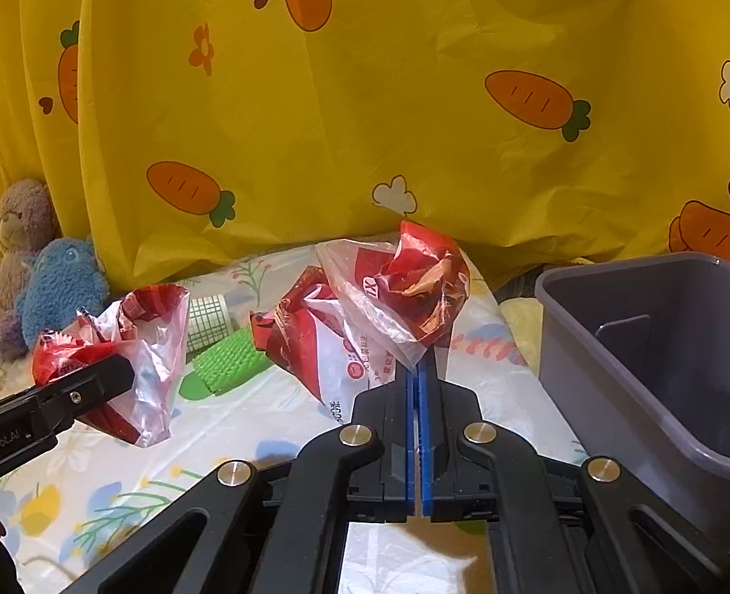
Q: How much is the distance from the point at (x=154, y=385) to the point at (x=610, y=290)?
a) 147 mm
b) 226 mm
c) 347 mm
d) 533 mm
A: c
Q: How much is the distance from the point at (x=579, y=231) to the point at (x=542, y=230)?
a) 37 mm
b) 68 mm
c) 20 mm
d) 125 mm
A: b
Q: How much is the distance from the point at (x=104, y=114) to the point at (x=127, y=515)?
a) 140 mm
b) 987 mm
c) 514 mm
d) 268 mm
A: c
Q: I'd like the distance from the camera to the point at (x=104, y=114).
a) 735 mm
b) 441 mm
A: b
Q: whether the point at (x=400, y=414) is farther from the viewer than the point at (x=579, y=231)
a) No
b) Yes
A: a
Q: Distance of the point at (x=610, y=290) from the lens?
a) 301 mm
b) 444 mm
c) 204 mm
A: a
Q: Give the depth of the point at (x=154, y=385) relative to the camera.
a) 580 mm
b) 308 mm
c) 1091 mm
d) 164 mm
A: d
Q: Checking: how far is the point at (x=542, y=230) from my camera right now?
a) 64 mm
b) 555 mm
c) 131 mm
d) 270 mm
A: b
